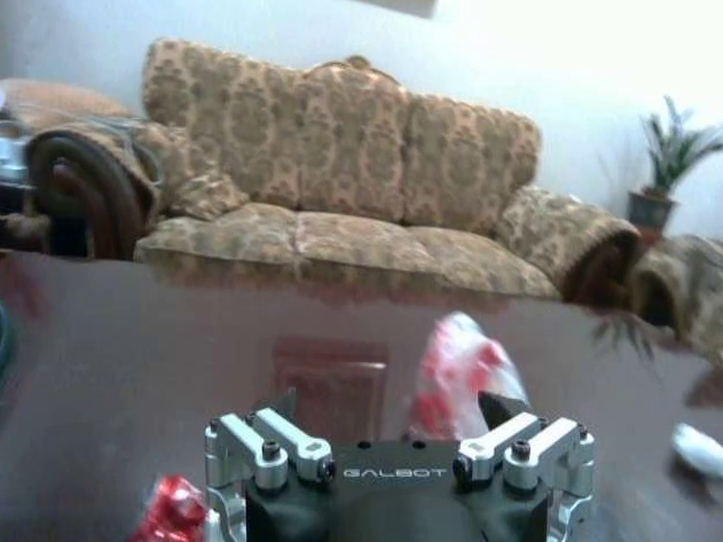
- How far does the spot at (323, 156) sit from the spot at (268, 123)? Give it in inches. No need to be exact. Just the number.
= 12
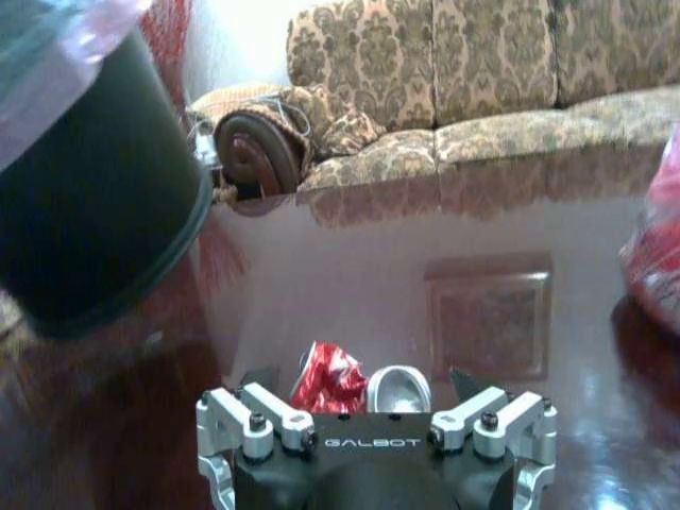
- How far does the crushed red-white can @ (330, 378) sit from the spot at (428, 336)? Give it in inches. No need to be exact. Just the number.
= 6
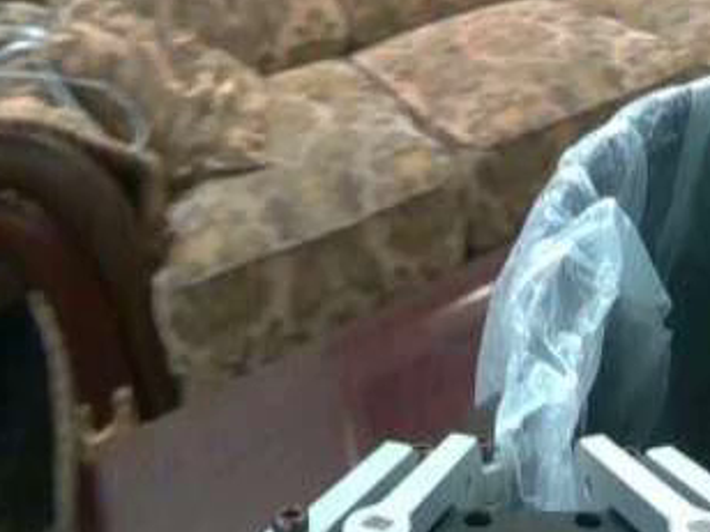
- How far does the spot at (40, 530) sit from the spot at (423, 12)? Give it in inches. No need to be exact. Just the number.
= 47
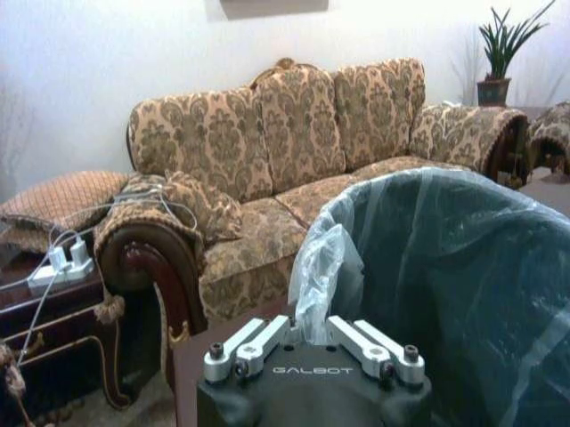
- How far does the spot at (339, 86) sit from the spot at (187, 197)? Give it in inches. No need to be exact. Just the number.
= 49
